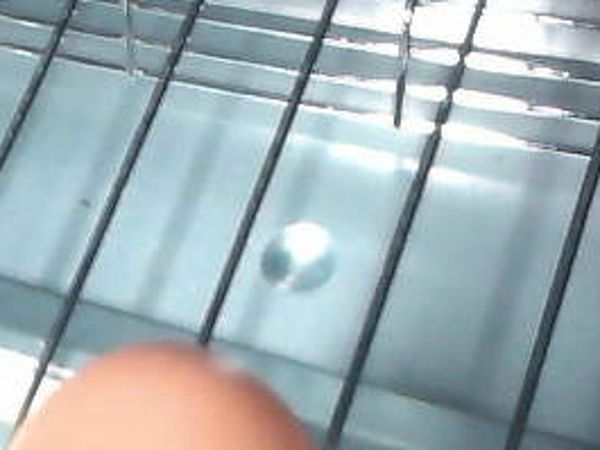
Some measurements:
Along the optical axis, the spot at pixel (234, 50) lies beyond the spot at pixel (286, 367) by 46 millimetres.
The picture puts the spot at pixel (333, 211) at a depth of 230 millimetres.
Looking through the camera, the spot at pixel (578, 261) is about 221 millimetres away.
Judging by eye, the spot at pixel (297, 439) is 117 millimetres from the camera.
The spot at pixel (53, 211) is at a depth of 240 millimetres.
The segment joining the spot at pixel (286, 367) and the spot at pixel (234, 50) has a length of 86 millimetres.
